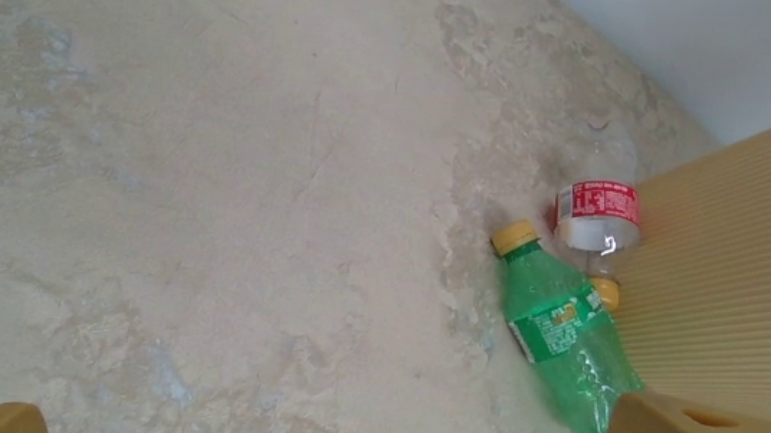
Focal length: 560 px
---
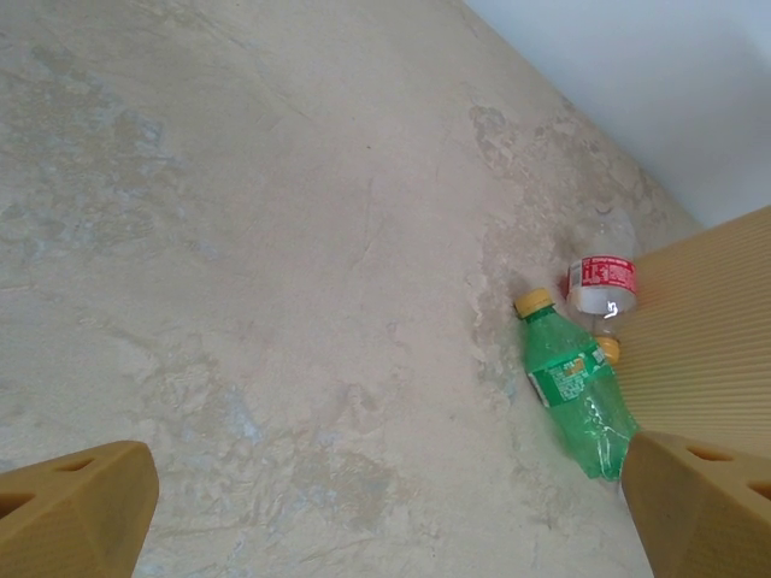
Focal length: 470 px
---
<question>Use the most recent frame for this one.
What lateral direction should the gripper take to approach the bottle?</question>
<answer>right</answer>
